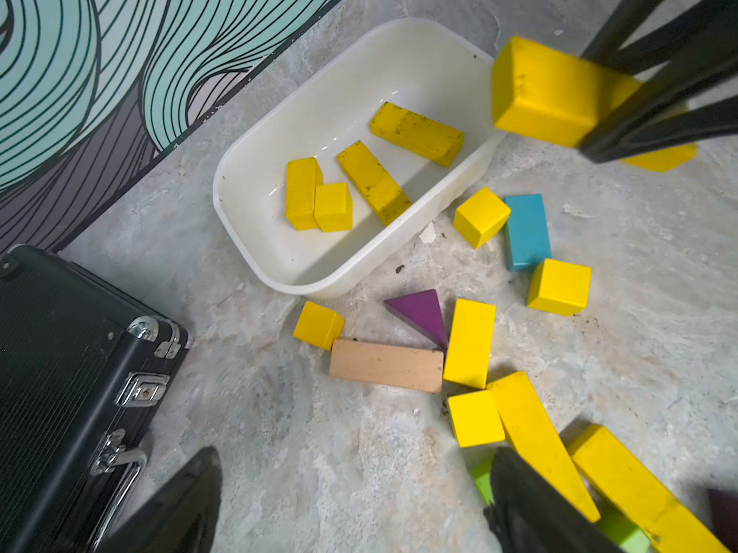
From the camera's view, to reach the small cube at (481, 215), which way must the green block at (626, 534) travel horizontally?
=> Left
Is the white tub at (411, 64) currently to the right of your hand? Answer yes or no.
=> Yes
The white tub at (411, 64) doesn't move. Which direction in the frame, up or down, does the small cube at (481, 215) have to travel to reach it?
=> Up
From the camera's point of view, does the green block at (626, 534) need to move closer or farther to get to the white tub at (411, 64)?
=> Farther
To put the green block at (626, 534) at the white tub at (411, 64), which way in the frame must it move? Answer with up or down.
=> Up
